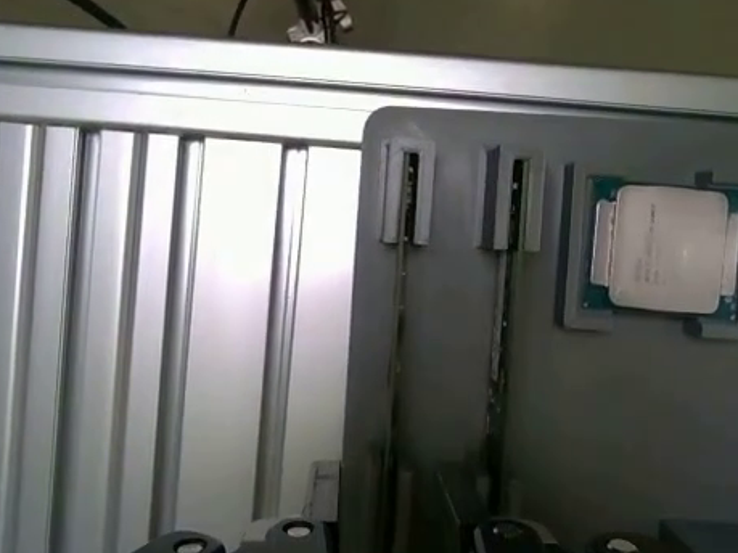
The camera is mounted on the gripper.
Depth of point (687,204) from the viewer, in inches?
Around 8.6 inches.
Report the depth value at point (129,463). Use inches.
Around 9.4 inches.
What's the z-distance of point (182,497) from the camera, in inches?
Around 9.4 inches.
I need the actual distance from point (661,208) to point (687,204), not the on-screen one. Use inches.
Around 0.3 inches.
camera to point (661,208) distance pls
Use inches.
Around 8.6 inches.
